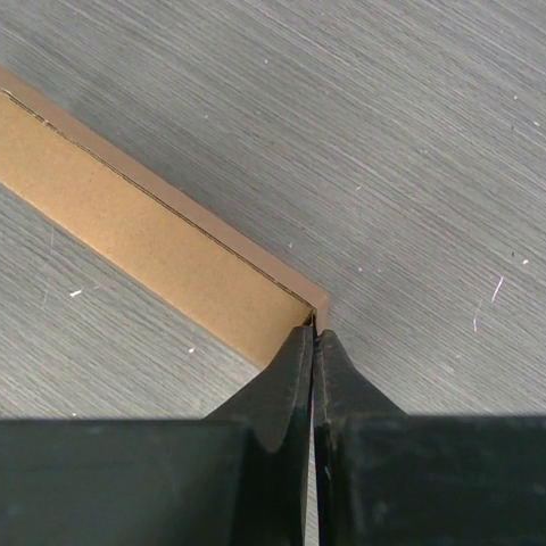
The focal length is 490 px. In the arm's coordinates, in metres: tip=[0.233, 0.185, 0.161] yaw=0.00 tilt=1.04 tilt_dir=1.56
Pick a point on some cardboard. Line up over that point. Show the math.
Cardboard: pixel (214, 275)
Where the gripper would land: (310, 350)
Gap right in the image ≈ -0.032 m
Gap up in the image ≈ 0.021 m
Image right, in the arm's axes = (cos(yaw), sin(yaw)) = (cos(0.00), sin(0.00)) = (1.000, 0.000)
Image up, in the arm's axes = (-sin(yaw), cos(yaw)) = (0.000, 1.000)
Move = gap right × image right + gap up × image up = -0.032 × (1.000, 0.000) + 0.021 × (0.000, 1.000) = (-0.032, 0.021) m
New position = tip + move = (0.233, 0.185) + (-0.032, 0.021) = (0.201, 0.206) m
Distance to move = √((-0.032)² + 0.021²) = 0.038 m
Lined up already (within 0.02 m)? 0.038 ≥ 0.02, so no
